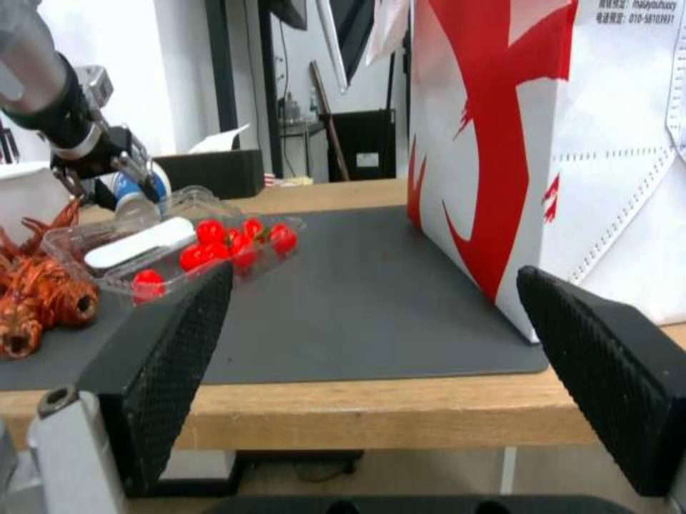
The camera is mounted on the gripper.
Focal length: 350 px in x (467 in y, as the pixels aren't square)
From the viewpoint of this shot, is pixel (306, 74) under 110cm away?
No.

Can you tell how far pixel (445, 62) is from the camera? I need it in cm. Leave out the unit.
30.8

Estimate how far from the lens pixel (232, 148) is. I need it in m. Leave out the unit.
0.808

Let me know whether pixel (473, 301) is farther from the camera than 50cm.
No.

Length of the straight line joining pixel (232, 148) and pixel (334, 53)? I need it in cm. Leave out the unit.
62.1

